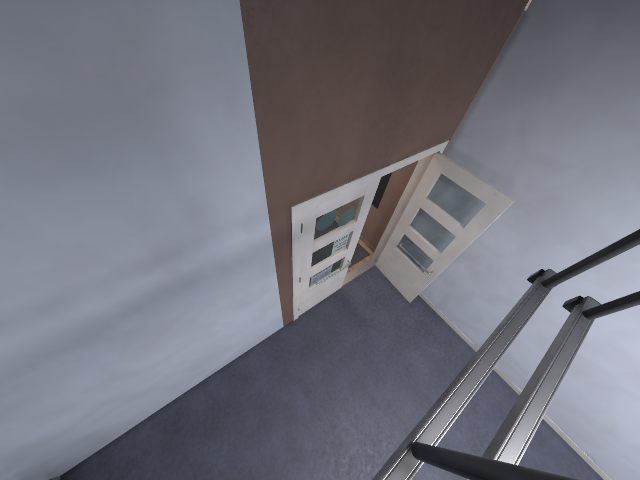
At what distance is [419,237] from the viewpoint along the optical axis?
272.4 centimetres

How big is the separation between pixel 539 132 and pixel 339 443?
333.0 centimetres

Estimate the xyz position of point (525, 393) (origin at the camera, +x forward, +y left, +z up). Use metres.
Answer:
(0.639, -0.582, -0.435)

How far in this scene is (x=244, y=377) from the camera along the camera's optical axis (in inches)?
104.51

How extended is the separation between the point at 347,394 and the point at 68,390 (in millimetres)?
2411

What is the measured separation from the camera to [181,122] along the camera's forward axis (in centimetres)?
76.0

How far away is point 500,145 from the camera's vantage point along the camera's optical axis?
6.191 ft

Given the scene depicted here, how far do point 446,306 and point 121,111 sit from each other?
365.9cm

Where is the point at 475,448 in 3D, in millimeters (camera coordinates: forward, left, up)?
(2443, -1682, -2255)

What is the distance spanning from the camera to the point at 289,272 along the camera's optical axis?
2.03 m

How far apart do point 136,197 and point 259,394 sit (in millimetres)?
2581

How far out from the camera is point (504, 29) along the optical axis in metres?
1.48

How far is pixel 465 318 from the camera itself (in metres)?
2.97

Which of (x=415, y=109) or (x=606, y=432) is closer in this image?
(x=415, y=109)

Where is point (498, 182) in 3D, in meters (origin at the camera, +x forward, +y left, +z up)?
(2.012, -1.590, 0.512)

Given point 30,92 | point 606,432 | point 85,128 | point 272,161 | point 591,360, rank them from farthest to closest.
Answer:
point 606,432, point 591,360, point 272,161, point 85,128, point 30,92

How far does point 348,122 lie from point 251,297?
4.976 ft

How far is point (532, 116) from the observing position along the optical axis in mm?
1660

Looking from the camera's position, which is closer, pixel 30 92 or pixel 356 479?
pixel 30 92

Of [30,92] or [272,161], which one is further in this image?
[272,161]

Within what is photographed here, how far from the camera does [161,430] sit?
231.5 centimetres

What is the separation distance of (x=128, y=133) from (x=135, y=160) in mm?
90

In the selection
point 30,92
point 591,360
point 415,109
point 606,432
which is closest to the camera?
point 30,92
